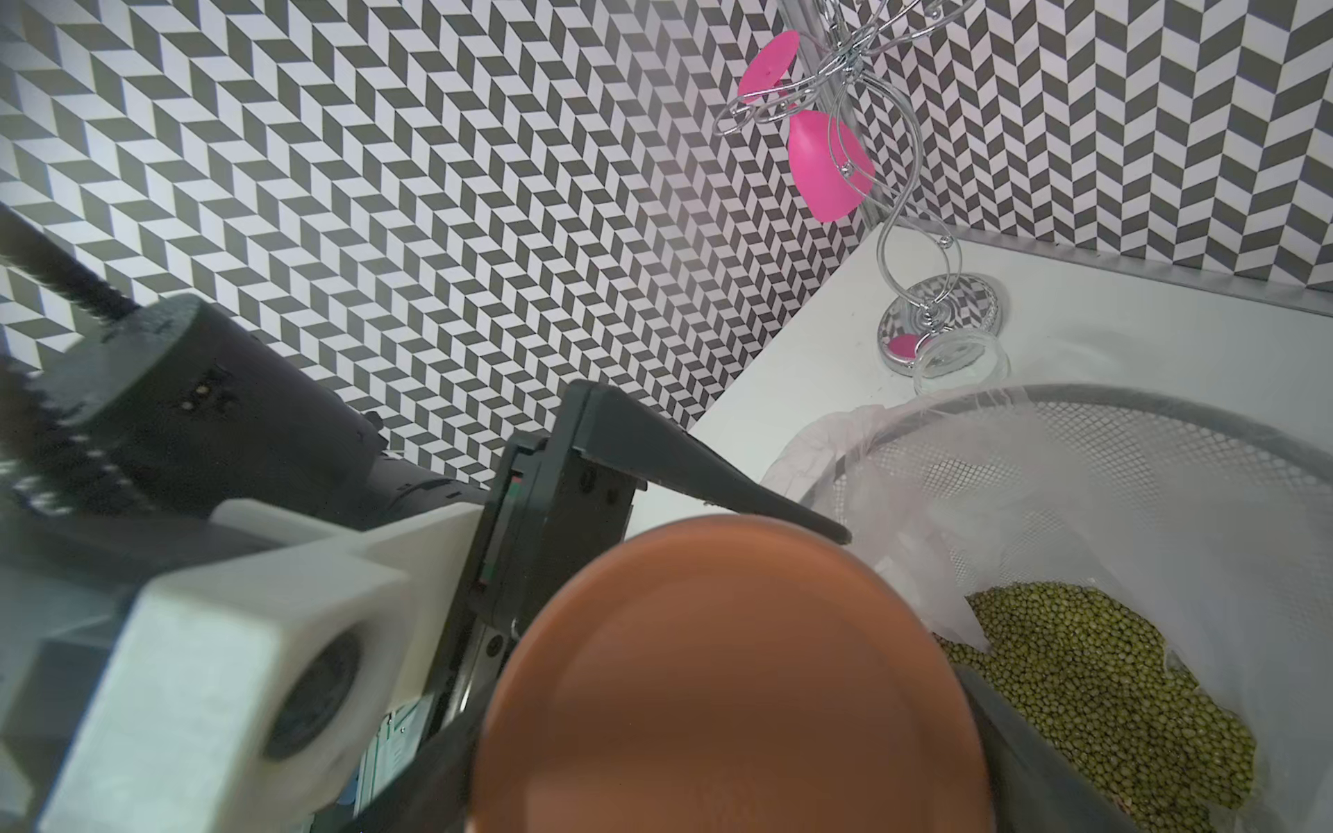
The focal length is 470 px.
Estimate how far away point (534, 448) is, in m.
0.14
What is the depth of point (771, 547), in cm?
8.5
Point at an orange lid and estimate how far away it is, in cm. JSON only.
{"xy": [729, 686], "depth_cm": 8.3}
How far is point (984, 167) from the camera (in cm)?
57.5
